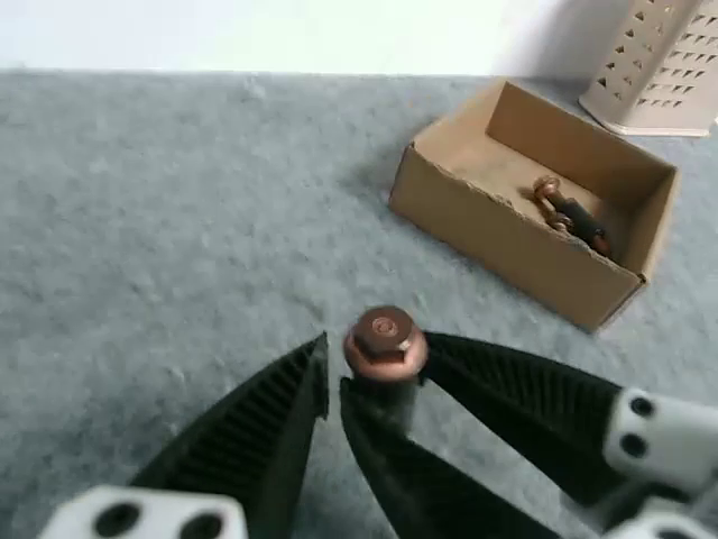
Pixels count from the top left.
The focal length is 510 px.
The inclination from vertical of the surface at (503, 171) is 89°.
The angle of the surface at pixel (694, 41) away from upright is 2°.
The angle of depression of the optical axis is 45°.
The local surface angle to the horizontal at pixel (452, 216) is 87°.
